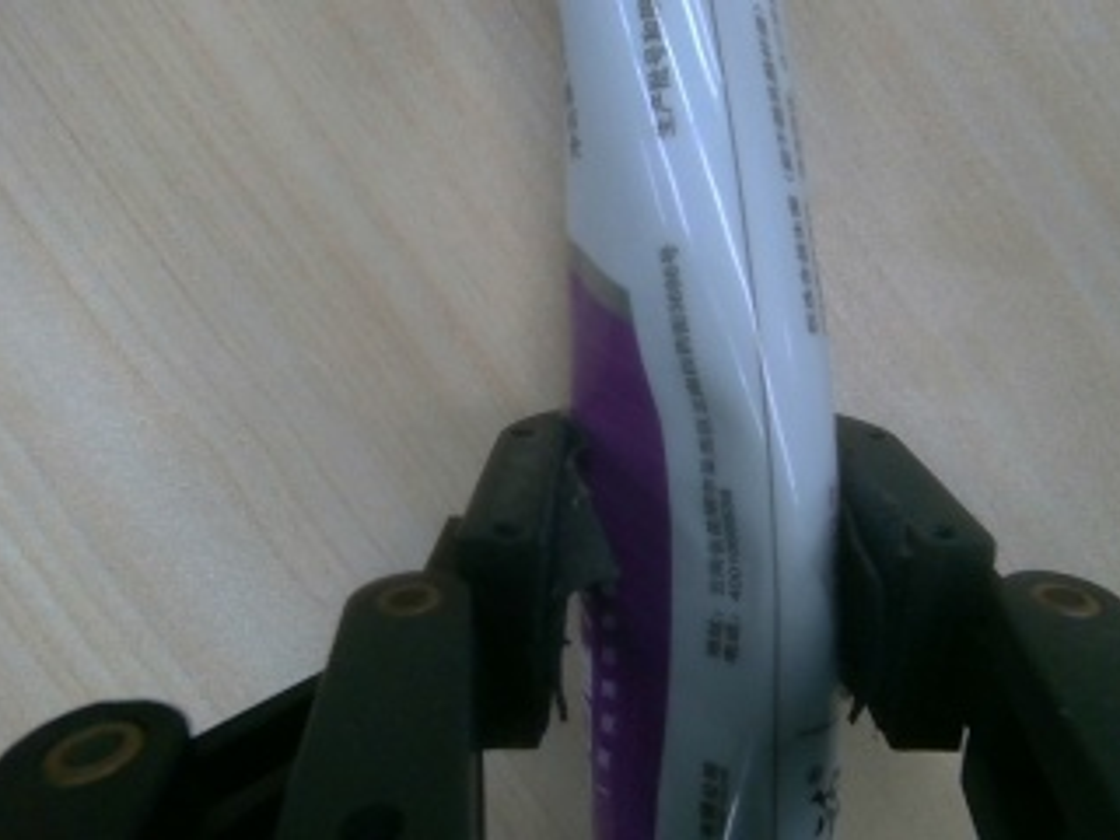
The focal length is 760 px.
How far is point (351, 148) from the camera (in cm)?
11.3
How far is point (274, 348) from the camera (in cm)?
11.4
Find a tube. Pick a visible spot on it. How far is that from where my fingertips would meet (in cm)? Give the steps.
Where the fingertips would meet: pixel (678, 463), depth ≈ 11.2 cm
Tube: pixel (705, 421), depth ≈ 7.3 cm
Forward = object depth - fingertip depth = 7.3 - 11.2 = -3.9 cm
Right of the fingertips ≈ -0.1 cm
Down from the fingertips ≈ -0.6 cm
Total distance = √(forward² + right² + down²) = √((-3.9)² + (-0.1)² + (-0.6)²) = 3.9 cm
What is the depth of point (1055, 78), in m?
0.12
